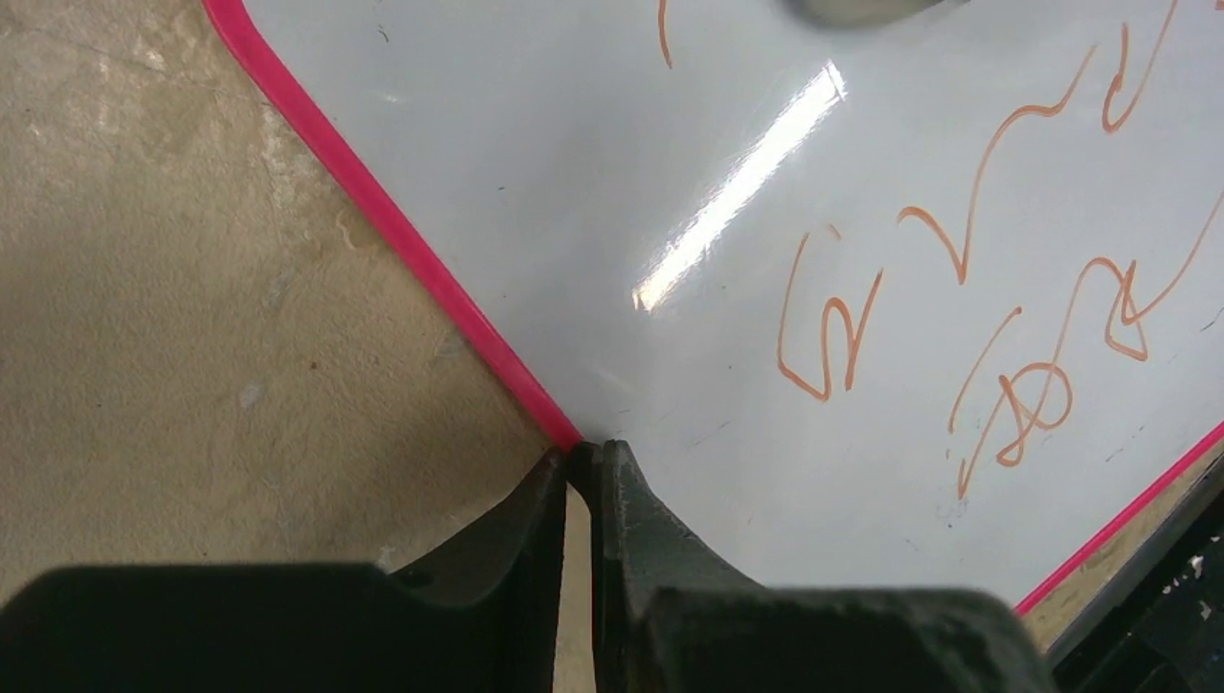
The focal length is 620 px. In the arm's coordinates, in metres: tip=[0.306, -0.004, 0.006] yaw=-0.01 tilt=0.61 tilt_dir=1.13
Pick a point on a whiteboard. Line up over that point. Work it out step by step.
Whiteboard: at (830, 256)
Spot straight below the gripper: (588, 453)
Offset right in the image ≈ 0.064 m
Offset up in the image ≈ 0.045 m
Image right, in the arm's axes = (cos(yaw), sin(yaw)) = (cos(-0.01), sin(-0.01)) = (1.000, -0.010)
Image up, in the arm's axes = (-sin(yaw), cos(yaw)) = (0.010, 1.000)
Move = offset right × image right + offset up × image up = 0.064 × (1.000, -0.010) + 0.045 × (0.010, 1.000) = (0.064, 0.044) m
Goal = tip + move = (0.306, -0.004) + (0.064, 0.044) = (0.370, 0.040) m
Length of the move = √(0.064² + 0.044²) = 0.078 m
Lined up before moving (within 0.02 m)? 0.078 ≥ 0.02, so no
